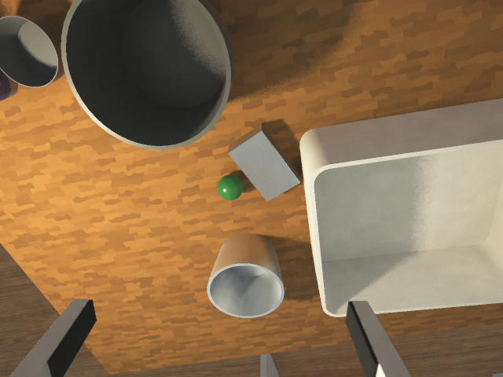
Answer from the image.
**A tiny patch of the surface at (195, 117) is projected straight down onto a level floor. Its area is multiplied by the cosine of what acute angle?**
84 deg

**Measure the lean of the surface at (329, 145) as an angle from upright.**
0 deg

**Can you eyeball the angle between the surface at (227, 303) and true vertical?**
6 deg

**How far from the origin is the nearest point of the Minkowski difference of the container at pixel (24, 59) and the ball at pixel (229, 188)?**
25 cm

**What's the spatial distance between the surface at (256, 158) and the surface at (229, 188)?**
6 cm

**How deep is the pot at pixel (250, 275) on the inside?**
8 cm

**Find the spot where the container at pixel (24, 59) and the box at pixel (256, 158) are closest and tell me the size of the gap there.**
23 cm

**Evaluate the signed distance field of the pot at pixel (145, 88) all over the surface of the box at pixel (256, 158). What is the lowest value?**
6 cm

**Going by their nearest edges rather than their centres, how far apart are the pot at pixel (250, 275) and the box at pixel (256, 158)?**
8 cm

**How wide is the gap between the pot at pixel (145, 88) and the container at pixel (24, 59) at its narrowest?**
5 cm

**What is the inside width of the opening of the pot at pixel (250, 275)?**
11 cm

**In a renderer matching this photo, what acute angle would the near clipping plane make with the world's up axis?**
60 deg

